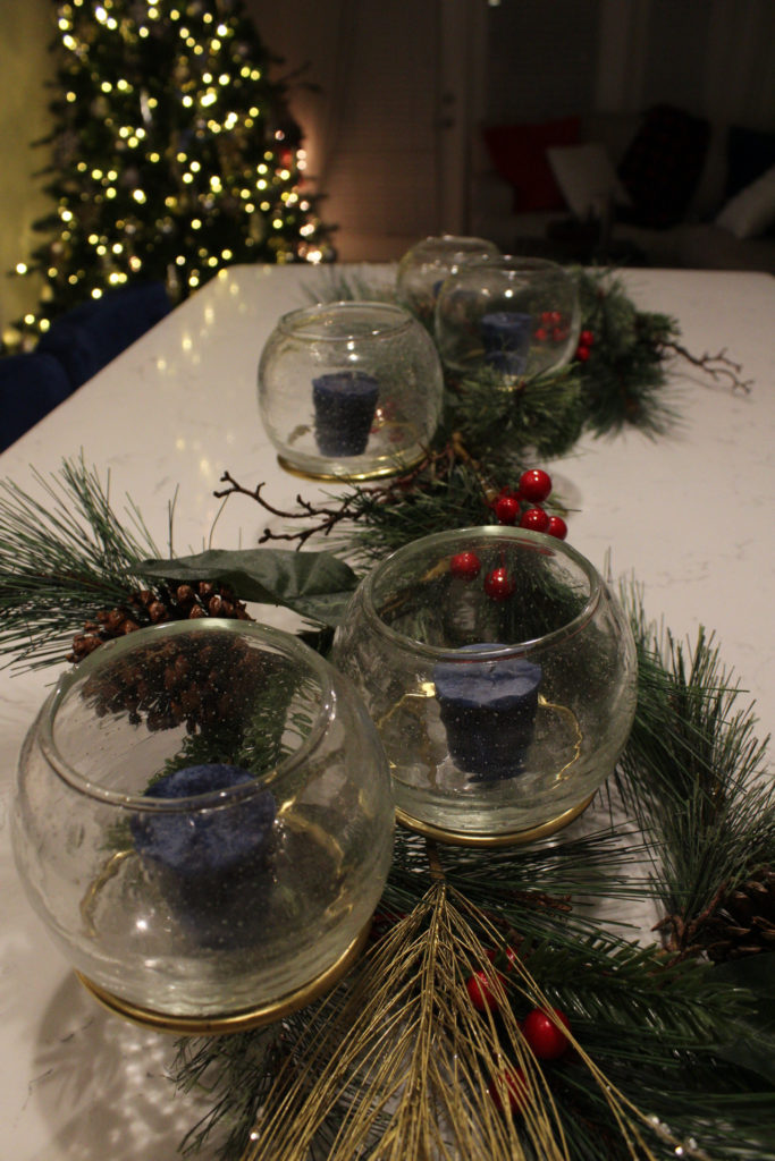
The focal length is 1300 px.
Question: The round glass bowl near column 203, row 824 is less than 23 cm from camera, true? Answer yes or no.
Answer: No.

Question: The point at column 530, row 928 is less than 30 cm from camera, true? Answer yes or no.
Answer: No.

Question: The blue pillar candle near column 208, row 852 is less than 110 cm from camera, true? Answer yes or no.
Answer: Yes.

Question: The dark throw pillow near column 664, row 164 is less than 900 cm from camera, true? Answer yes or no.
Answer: Yes.

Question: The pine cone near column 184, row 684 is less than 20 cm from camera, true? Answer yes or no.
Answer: No.

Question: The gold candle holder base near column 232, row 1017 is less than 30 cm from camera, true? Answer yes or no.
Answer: No.

